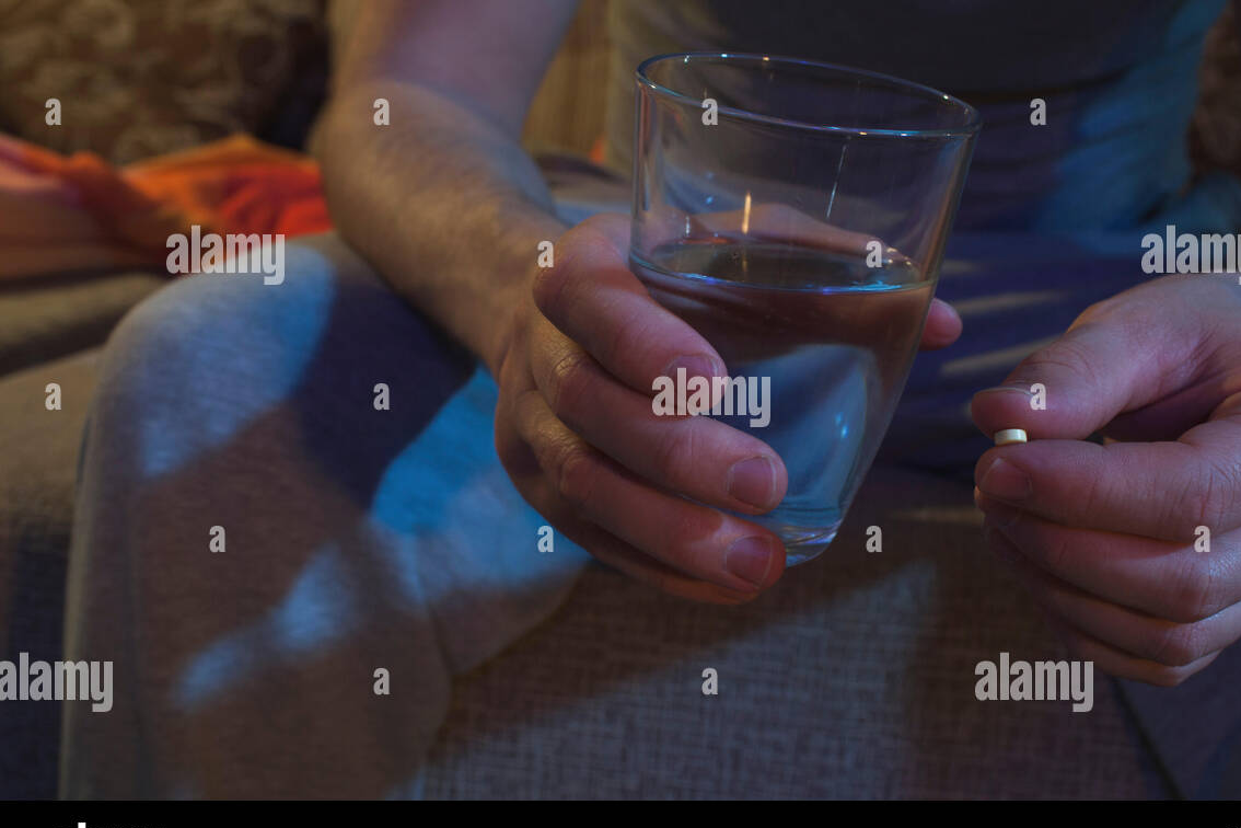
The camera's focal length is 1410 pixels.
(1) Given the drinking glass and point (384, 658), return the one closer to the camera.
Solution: The drinking glass.
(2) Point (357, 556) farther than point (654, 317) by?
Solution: 12.5 cm.
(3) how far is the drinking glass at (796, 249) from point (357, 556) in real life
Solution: 20.5 cm.
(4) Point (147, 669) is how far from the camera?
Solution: 45.6 cm.
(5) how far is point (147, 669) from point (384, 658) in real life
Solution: 7.5 cm.
